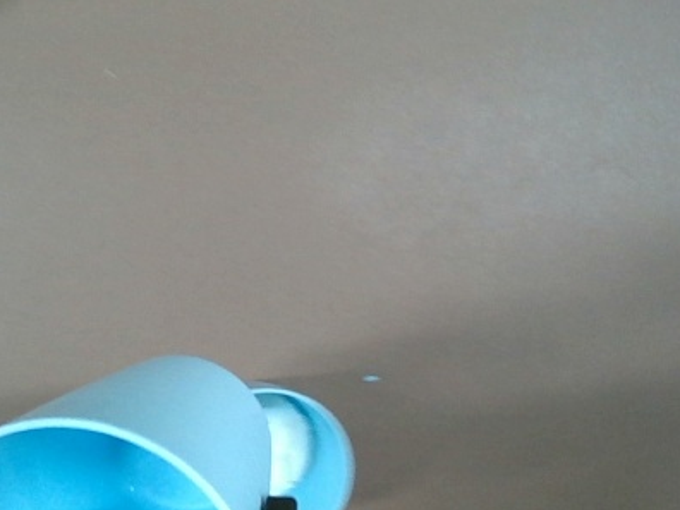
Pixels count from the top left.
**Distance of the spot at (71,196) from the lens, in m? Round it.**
about 0.35 m

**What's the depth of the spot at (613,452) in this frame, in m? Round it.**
about 0.41 m

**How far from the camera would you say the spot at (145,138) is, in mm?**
about 360 mm

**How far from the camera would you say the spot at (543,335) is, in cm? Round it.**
about 40 cm

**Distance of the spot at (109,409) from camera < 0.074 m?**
no

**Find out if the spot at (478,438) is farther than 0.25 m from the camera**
yes

